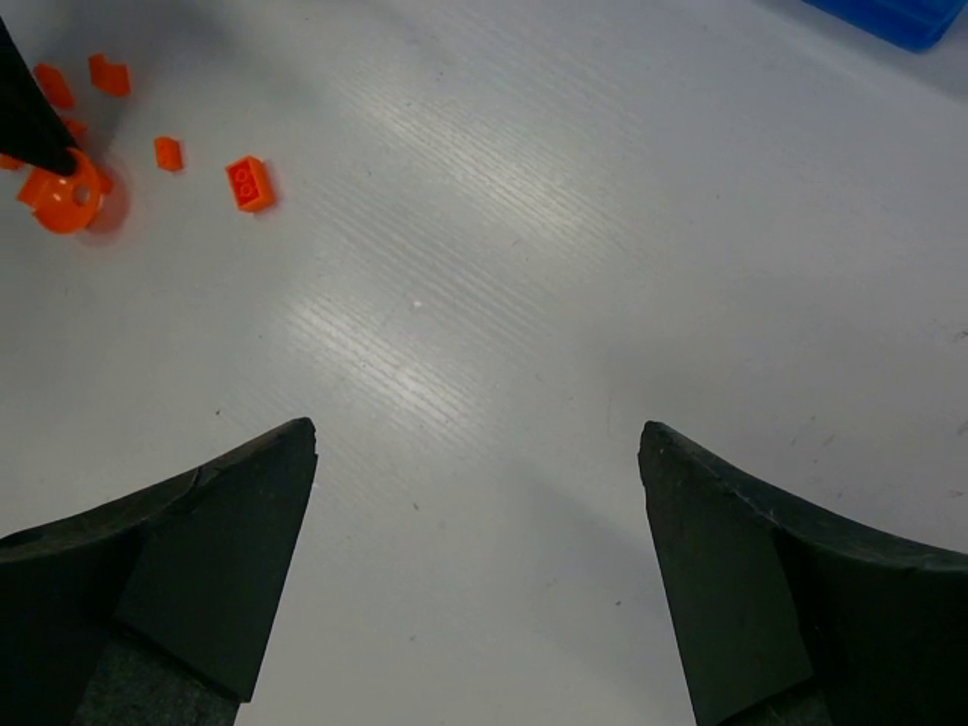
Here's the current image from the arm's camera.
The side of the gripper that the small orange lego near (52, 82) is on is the left.
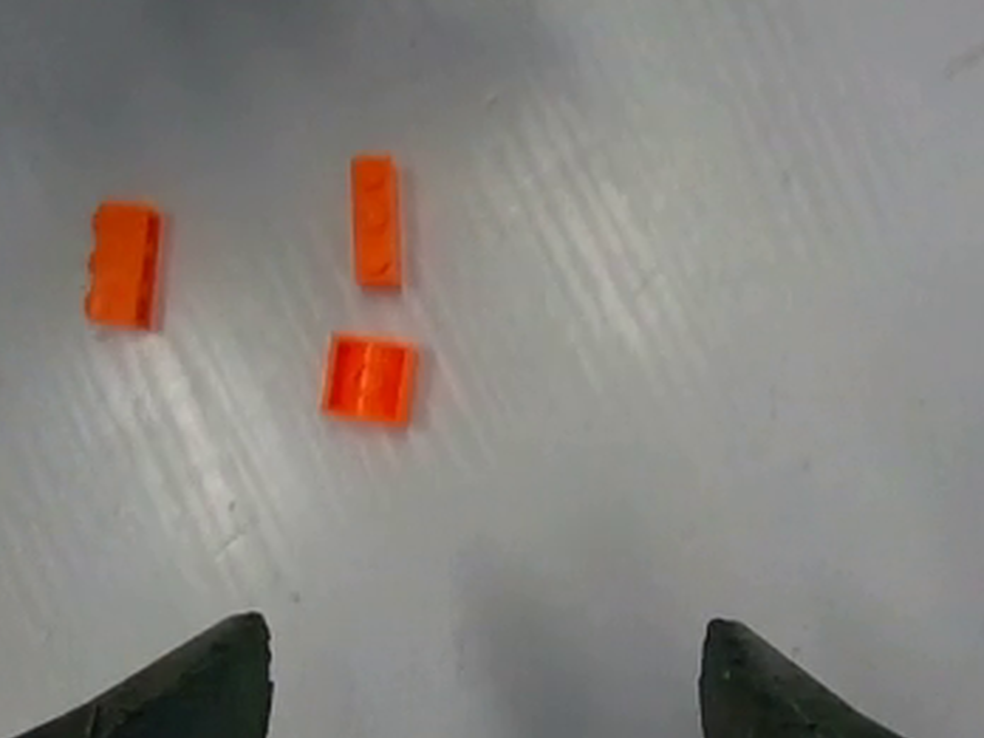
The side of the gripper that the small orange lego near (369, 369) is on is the left.
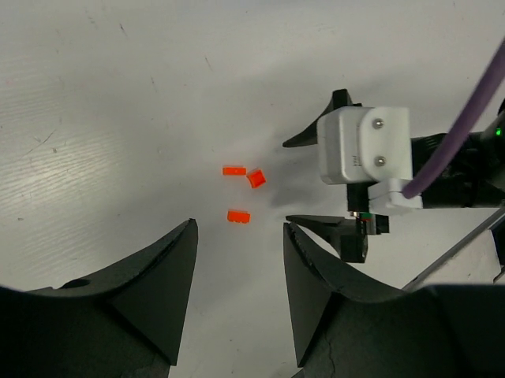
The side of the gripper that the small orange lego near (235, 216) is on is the left.
